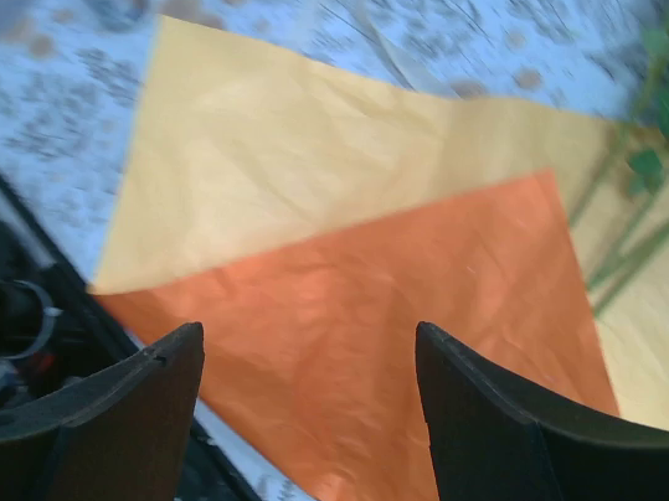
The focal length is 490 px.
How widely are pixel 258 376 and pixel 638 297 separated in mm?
291

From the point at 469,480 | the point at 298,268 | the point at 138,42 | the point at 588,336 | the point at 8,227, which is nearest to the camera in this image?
the point at 469,480

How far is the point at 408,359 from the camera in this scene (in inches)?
14.59

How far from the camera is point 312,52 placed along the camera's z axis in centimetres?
44.5

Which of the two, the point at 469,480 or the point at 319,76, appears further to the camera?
the point at 319,76

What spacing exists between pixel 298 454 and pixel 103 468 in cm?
30.7

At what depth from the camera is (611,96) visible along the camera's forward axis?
408 millimetres

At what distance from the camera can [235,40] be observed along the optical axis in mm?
457

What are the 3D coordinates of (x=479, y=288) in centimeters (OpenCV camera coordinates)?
(10.6, 2.8, 36.0)

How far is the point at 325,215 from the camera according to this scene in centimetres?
40.8

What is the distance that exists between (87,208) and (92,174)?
0.033m

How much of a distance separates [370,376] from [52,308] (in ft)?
0.885

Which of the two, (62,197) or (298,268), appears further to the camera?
(62,197)

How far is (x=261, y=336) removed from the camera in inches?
15.19

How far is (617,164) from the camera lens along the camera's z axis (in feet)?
1.285

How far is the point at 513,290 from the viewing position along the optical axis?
1.150 ft

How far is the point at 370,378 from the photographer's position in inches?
14.59

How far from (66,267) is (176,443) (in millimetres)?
363

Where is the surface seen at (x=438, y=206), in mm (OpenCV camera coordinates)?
(82, -35, 394)

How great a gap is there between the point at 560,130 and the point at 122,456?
1.350 ft

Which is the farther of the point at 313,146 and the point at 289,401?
the point at 313,146

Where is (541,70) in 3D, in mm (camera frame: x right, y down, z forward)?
(173, -151, 420)

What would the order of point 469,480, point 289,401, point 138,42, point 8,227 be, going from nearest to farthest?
point 469,480 → point 289,401 → point 8,227 → point 138,42
